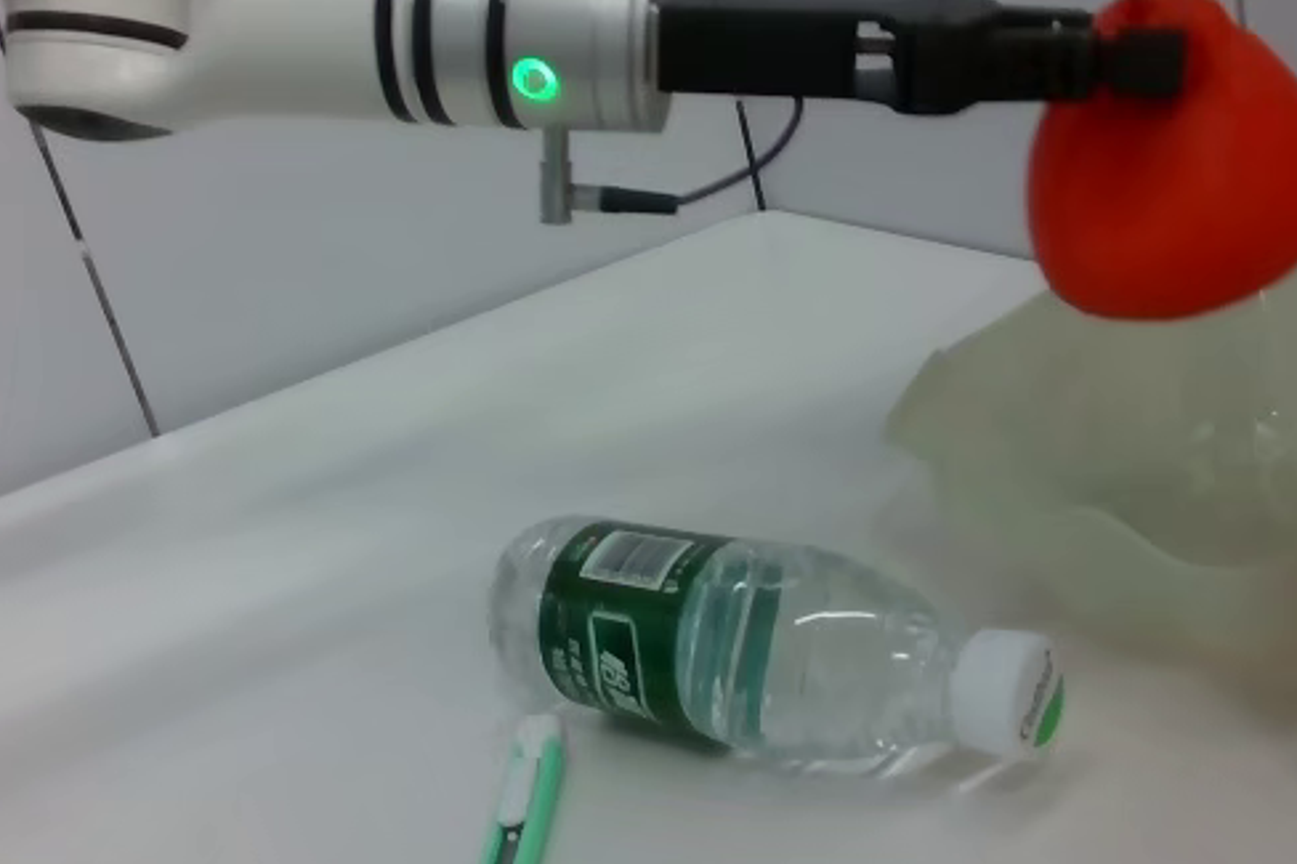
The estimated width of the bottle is 6.0 cm.
